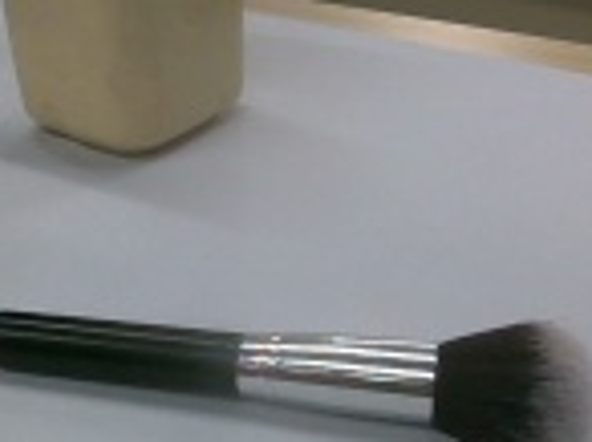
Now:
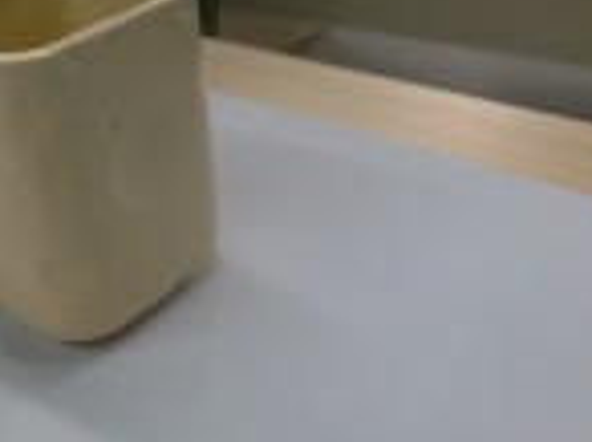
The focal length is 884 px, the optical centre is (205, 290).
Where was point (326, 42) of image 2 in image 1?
hidden
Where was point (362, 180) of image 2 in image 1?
[361, 59]
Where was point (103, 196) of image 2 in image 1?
[161, 16]
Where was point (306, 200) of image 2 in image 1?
[314, 71]
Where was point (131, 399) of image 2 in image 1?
[179, 186]
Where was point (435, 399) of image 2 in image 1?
[428, 181]
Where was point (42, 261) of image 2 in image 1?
[109, 70]
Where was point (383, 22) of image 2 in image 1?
hidden
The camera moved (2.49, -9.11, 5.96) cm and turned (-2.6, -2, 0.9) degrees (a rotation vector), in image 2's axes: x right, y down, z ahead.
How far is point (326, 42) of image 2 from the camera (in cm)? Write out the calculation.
In image 1: hidden, so can't triangulate
Depth ≈ 161.8 cm
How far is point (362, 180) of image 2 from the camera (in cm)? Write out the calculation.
In image 1: (361, 59)
Lens distortion: small
With the camera's turn undone = (361, 59) rotated by (2.6, 2, -0.9) degrees = (391, 11)
Shift in y = 11 - 180 = -169 px
Pixels from centre = 11 - 290 = -279 px
Depth = (focal length × move down - pixels from centre × move ahead) / shift = (884 × (-9.11) - (-279) × 5.96) / (-169) = (-8053.24 - (-1662.84)) / (-169) = -6390.4 / (-169) = 37.8 cm
